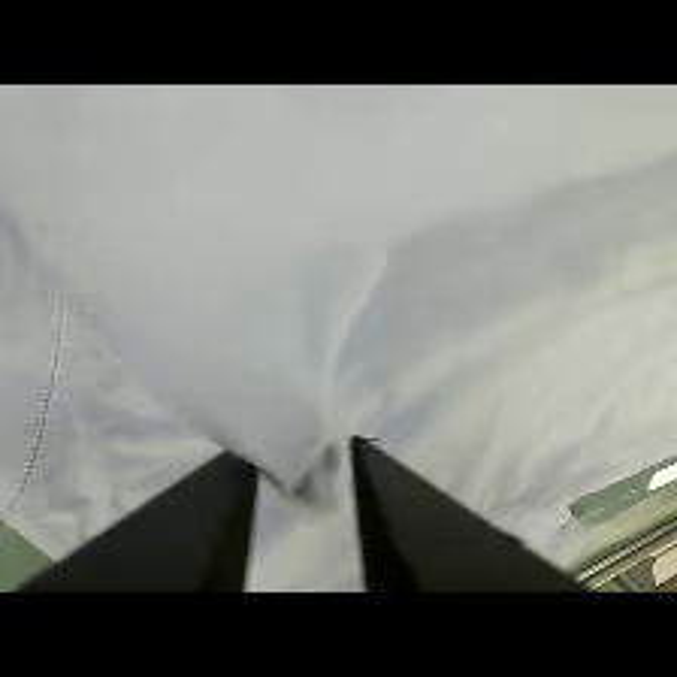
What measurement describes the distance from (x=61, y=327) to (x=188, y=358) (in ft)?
0.152

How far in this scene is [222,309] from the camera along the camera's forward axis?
245 millimetres

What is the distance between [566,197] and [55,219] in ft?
0.659

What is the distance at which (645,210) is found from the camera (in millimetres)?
326

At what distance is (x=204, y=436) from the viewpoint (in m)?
0.276

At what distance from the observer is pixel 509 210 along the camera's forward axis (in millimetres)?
284

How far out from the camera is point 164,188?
0.691ft

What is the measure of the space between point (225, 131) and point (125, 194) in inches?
1.34

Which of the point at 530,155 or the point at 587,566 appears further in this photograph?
the point at 587,566

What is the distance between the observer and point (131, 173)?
0.203 meters

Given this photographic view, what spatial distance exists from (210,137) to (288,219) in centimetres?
4.0

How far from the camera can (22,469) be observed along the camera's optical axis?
0.243m

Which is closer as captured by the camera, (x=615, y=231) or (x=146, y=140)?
(x=146, y=140)

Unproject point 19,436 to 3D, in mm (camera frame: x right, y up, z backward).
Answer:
(-96, -28, -235)

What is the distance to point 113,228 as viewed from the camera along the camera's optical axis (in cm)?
21.0

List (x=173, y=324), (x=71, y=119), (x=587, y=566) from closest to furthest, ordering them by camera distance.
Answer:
(x=71, y=119) → (x=173, y=324) → (x=587, y=566)

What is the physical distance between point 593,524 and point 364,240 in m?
0.326

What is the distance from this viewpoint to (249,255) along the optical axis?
238 millimetres

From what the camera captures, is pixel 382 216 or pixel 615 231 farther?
pixel 615 231

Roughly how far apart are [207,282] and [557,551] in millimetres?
353

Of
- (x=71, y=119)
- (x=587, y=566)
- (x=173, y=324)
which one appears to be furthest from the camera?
(x=587, y=566)

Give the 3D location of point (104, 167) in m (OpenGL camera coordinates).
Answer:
(-0.058, 0.050, -0.199)

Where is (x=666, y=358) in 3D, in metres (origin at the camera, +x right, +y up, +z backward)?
(0.200, -0.004, -0.413)
